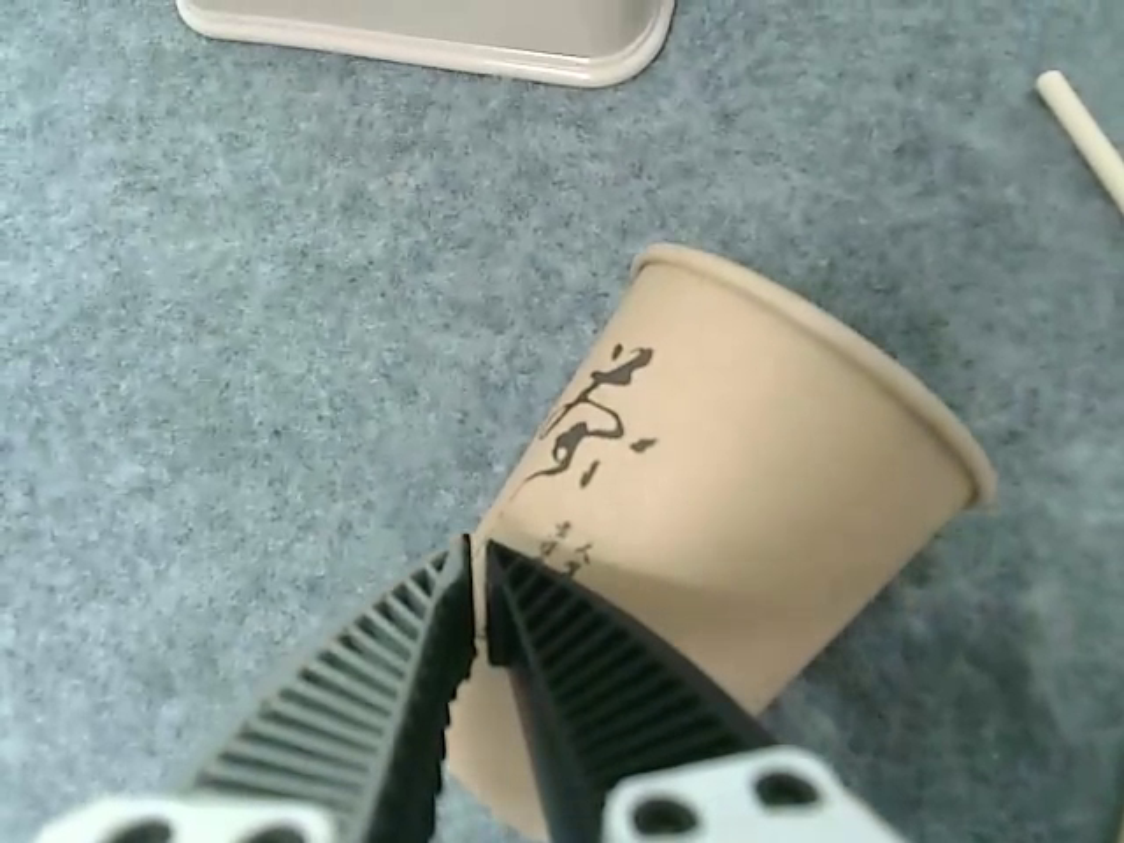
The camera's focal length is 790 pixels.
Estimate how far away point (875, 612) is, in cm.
17.1
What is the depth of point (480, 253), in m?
0.205
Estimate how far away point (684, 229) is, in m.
0.199
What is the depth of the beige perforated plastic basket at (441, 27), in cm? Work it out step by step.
Physical span ≈ 11.8 cm
Edge pixels: (255, 43), (662, 43)
Span in the image = 662 - 255 = 407 px
Depth = focal length × physical span / span in the image = 790 × 11.8 / 407 = 22.9 cm
